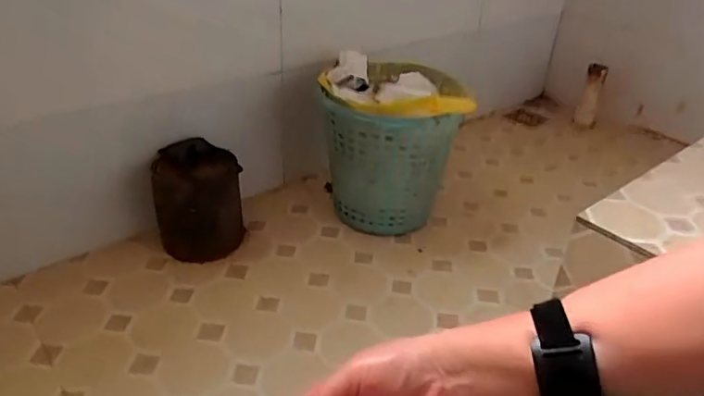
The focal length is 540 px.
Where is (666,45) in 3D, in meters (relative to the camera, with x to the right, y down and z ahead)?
(0.804, -0.390, 1.388)

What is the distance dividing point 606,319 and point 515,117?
117.5 cm

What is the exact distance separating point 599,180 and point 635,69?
0.412m

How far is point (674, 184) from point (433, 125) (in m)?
0.381

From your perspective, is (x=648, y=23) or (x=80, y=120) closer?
(x=80, y=120)

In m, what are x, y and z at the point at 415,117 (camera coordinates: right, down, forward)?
(0.098, -0.124, 0.842)

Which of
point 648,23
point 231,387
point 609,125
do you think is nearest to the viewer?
point 231,387

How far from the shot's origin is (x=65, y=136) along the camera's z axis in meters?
0.903

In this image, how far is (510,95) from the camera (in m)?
1.547

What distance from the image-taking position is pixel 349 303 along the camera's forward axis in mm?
843

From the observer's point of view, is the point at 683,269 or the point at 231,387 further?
the point at 231,387

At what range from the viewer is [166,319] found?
0.796 metres

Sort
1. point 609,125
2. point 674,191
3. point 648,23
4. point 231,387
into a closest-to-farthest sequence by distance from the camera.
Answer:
point 231,387 < point 674,191 < point 648,23 < point 609,125

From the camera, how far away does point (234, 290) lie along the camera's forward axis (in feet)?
2.794

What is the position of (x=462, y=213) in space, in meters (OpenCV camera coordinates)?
(0.217, 0.030, 1.062)

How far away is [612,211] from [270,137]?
615 mm

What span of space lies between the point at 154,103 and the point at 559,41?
101.1 cm

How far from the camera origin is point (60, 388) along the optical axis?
27.41 inches

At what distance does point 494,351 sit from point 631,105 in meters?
1.375

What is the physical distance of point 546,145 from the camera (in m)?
1.335

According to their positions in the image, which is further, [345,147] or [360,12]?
[360,12]

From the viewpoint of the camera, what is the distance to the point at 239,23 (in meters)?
0.919

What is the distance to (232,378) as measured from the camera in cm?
72.5
